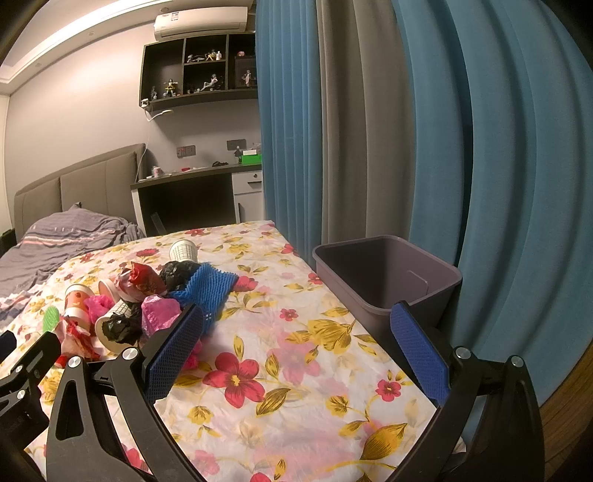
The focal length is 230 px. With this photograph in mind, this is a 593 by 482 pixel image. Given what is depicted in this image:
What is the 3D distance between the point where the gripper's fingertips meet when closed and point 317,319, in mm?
222

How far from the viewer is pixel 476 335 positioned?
0.317 metres

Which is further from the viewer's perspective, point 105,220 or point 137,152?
point 137,152

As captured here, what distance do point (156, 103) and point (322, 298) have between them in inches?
74.89

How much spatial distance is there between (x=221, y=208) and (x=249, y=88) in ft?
3.392

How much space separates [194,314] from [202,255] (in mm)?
494

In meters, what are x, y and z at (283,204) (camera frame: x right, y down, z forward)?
(-0.059, -0.195, 1.171)

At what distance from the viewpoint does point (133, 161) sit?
1454 millimetres

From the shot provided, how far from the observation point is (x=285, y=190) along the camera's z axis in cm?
111.7

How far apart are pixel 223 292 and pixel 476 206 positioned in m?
0.470

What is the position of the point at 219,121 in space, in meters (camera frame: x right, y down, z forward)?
(-0.685, -1.099, 1.790)

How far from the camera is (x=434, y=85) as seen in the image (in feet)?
0.989

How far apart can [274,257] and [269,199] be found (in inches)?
38.07

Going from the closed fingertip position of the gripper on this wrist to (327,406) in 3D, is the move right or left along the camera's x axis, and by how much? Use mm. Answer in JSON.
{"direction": "right", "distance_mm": 33}

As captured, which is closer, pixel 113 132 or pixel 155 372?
pixel 155 372

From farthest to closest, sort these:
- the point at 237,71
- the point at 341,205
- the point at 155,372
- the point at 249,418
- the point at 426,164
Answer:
the point at 237,71, the point at 341,205, the point at 426,164, the point at 249,418, the point at 155,372

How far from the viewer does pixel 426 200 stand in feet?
1.379

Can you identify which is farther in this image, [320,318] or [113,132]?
[113,132]

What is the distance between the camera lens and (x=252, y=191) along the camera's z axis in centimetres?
154.4

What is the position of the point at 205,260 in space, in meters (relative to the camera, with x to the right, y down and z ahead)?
(-0.221, 0.042, 0.532)

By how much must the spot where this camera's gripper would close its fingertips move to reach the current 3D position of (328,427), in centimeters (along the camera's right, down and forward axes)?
(3.2, 14.7, 4.1)

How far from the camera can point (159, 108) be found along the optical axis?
1.455m

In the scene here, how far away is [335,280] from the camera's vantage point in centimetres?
36.4

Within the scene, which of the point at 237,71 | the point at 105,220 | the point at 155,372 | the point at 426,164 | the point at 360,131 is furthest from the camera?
the point at 237,71

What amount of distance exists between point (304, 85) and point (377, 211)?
0.508 meters

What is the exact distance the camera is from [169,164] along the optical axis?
1.763 m

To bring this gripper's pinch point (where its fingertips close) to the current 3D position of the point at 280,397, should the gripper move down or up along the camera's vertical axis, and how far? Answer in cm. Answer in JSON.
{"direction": "down", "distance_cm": 13.2}
